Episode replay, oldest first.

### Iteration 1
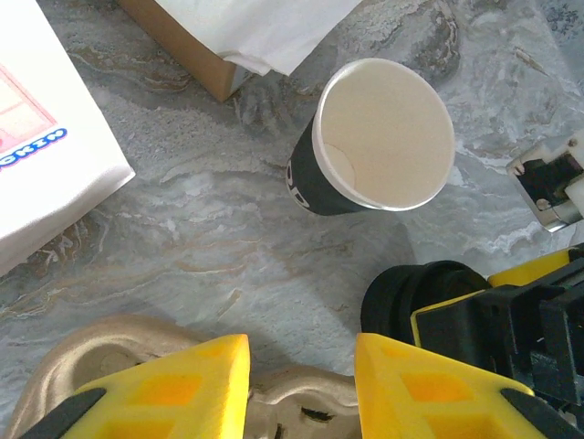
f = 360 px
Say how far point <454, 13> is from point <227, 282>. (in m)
0.363 m


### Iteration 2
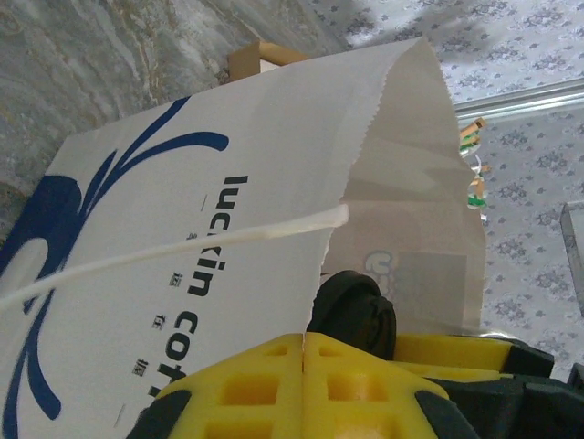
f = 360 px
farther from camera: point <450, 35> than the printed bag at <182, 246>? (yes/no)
yes


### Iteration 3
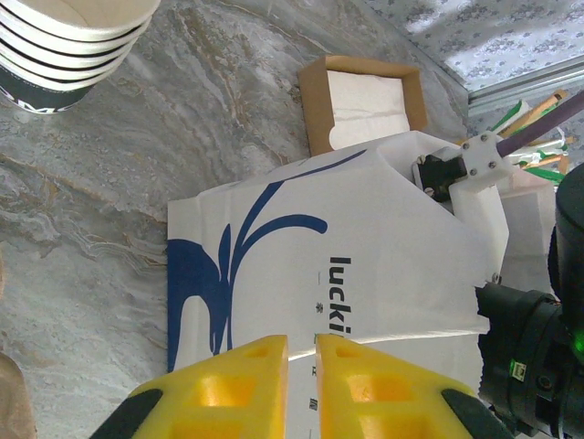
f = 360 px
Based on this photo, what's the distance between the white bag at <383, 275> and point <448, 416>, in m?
0.118 m

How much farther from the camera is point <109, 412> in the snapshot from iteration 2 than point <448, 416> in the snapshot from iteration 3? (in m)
0.072 m

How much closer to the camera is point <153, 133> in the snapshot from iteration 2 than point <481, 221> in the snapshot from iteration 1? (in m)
0.168 m

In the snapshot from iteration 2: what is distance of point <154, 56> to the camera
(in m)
0.364 m

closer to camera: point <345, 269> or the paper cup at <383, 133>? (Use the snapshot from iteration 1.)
the paper cup at <383, 133>

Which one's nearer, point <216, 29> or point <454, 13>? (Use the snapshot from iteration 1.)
point <216, 29>

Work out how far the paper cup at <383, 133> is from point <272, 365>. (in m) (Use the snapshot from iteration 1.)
0.189 m

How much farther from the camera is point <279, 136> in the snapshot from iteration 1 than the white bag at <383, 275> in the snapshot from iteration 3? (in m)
0.127 m

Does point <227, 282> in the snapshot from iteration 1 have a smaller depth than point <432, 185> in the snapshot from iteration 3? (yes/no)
no

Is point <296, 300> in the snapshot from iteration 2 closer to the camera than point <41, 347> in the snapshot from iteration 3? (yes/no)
yes

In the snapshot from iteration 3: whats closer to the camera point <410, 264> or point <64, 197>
point <410, 264>

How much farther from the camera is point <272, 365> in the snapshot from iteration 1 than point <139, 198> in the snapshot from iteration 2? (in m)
0.102 m

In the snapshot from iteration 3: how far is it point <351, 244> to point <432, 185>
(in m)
0.055 m

